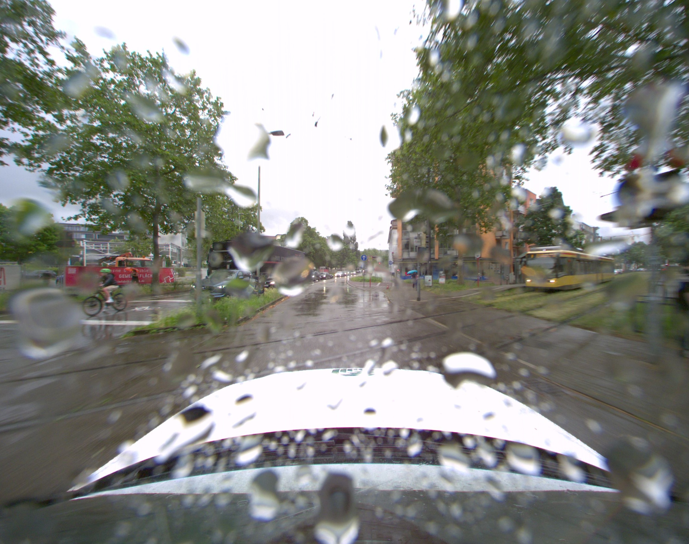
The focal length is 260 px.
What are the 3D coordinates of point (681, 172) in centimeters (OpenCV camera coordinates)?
(540, -157, 418)

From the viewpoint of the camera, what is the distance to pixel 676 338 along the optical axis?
15.3 feet

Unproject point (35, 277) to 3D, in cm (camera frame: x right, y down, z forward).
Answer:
(-2015, 48, 1656)

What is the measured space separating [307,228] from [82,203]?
165 ft

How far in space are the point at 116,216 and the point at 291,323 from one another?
16487 millimetres

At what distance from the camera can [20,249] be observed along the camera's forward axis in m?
28.7

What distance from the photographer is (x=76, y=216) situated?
15.9m

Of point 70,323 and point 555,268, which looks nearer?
point 70,323

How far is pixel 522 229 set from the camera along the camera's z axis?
1574 inches

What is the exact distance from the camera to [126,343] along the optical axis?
18.9 feet

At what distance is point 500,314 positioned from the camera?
9256 mm

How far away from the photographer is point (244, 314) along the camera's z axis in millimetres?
8322

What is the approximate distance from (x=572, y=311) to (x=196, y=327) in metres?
12.6

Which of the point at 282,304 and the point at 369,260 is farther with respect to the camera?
the point at 369,260

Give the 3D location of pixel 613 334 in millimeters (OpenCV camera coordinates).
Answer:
(6320, 1514, 6173)

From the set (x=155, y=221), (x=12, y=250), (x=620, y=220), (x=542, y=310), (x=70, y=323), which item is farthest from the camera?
(x=12, y=250)

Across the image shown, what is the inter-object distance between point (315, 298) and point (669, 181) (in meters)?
63.5

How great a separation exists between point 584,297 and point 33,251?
52285 mm

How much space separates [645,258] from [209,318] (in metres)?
9.66

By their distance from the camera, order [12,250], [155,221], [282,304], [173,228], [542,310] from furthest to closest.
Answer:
[12,250], [173,228], [155,221], [282,304], [542,310]

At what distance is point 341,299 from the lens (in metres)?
25.1

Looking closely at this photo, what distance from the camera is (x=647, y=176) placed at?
4.29 meters

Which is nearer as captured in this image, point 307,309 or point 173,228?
point 307,309
